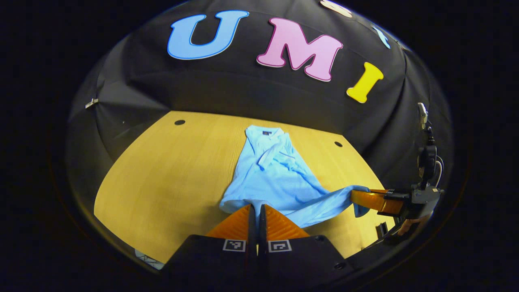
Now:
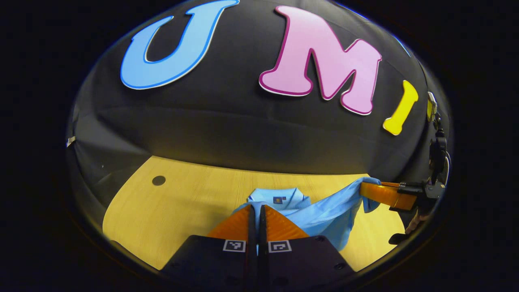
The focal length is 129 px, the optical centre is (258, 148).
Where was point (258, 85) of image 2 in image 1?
[255, 61]
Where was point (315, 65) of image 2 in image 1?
[287, 52]
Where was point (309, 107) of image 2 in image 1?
[285, 73]
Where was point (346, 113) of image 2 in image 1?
[310, 78]
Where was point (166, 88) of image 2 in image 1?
[203, 60]
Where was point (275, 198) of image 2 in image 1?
[263, 132]
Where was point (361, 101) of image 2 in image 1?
[321, 72]
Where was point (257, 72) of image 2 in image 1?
[256, 55]
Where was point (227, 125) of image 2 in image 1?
[237, 82]
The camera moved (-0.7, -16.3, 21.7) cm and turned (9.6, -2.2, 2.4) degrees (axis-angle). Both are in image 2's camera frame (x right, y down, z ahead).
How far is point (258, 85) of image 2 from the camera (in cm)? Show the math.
Same point in image 1: (255, 61)
Lens distortion: too large to triangulate
Depth ≈ 23.6 cm
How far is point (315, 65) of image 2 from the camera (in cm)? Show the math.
Same point in image 1: (287, 52)
Lens distortion: too large to triangulate
Depth ≈ 20.2 cm
